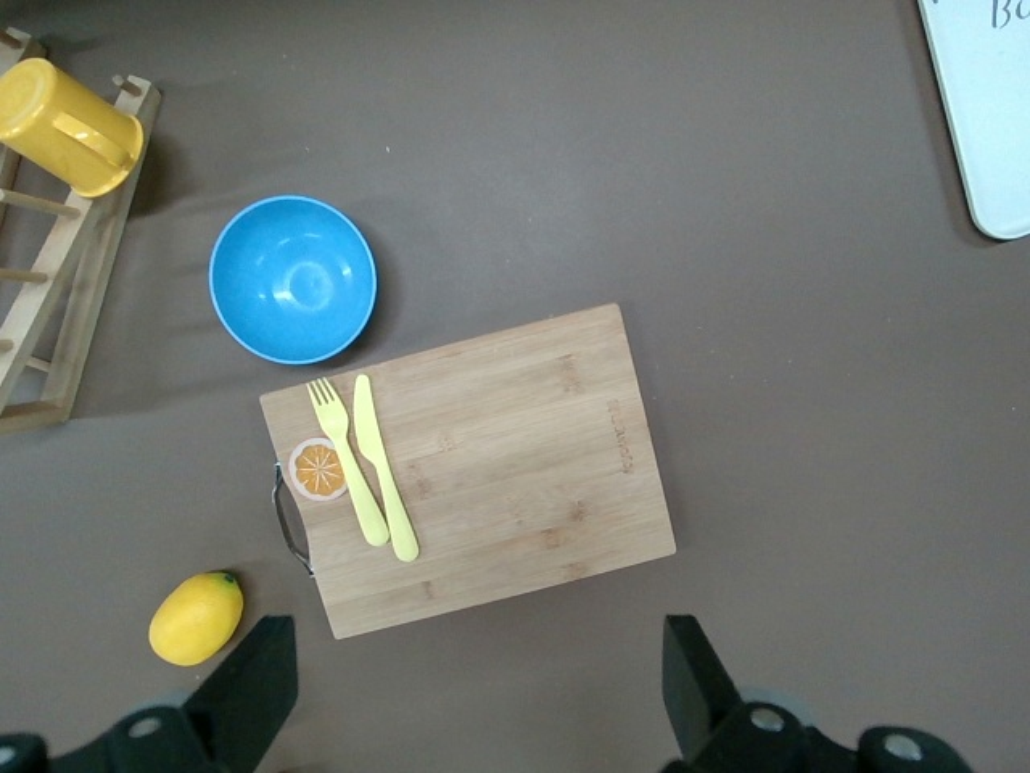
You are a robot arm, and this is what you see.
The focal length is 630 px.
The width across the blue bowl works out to 13.3 cm.
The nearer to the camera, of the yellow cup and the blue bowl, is the yellow cup.
